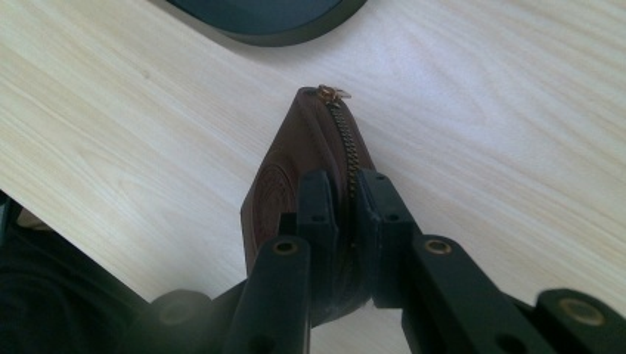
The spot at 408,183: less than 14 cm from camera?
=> no
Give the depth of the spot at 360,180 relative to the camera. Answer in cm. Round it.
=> 11
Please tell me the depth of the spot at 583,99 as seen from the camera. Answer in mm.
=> 174
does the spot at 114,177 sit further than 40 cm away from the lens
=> no
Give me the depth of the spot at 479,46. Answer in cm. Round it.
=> 18
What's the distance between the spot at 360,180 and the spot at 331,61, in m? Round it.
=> 0.12
